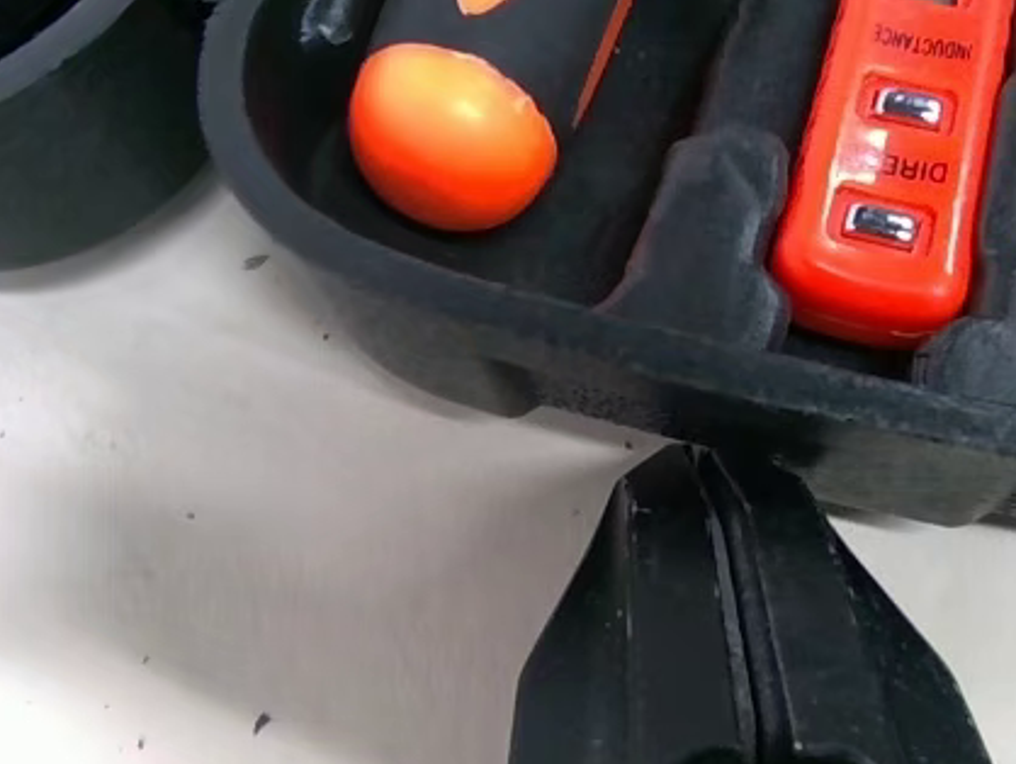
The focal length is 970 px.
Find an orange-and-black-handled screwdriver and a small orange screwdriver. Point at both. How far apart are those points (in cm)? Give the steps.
Orange-and-black-handled screwdriver: pixel (492, 27), depth ≈ 9.7 cm
Small orange screwdriver: pixel (907, 76), depth ≈ 9.7 cm
Offset in the image plane ≈ 4.2 cm
Depth offset = 9.7 - 9.7 = 0.0 cm
Straight-line distance = √(offset in the image plane² + depth offset²) = √(4.2² + 0.0²) = 4.2 cm
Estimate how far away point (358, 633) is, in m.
0.098
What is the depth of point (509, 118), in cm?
9.7
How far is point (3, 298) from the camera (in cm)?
11.4
